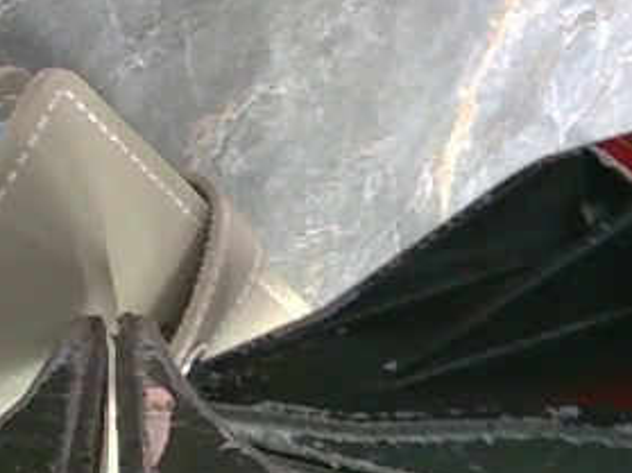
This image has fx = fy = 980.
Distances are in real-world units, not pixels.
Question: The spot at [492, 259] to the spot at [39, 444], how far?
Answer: Best guess: 3.8 in.

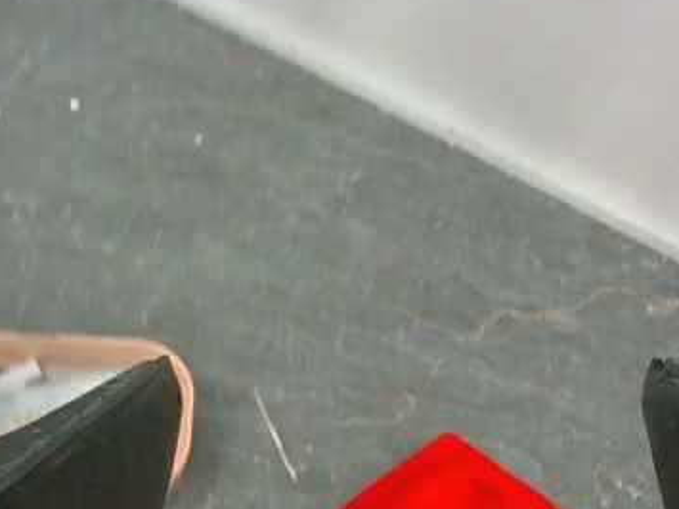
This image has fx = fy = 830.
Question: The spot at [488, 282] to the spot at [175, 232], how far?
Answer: Best guess: 9.6 in.

